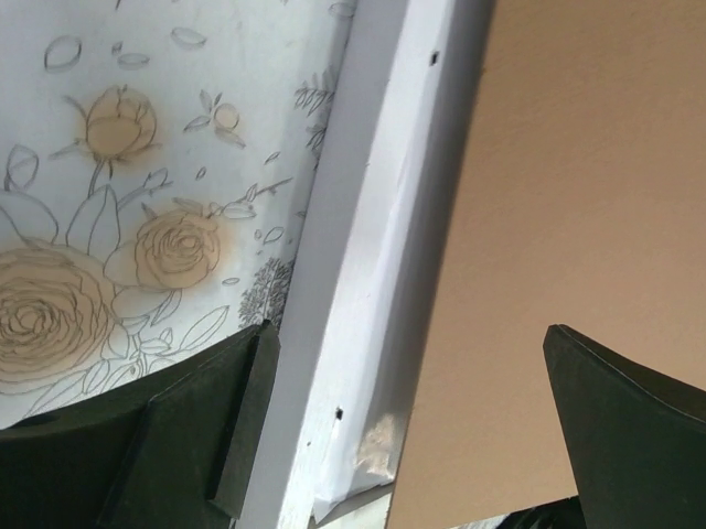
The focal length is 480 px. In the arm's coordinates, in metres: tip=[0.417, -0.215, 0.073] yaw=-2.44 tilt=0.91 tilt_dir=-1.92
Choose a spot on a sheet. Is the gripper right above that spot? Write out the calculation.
Sheet: pixel (140, 109)
Where the gripper would land: (336, 291)
Gap right in the picture ≈ -0.043 m
Gap up in the picture ≈ 0.065 m
Picture right, in the arm's axes = (cos(yaw), sin(yaw)) = (cos(-2.44), sin(-2.44)) = (-0.764, -0.645)
Picture up, in the arm's axes = (-sin(yaw), cos(yaw)) = (0.645, -0.764)
Move = gap right × picture right + gap up × picture up = -0.043 × (-0.764, -0.645) + 0.065 × (0.645, -0.764) = (0.075, -0.022) m
Goal = tip + move = (0.417, -0.215) + (0.075, -0.022) = (0.492, -0.237) m
Length of the move = √(0.075² + (-0.022)²) = 0.078 m
Lined up (within 0.02 m)? 0.078 ≥ 0.02, so no
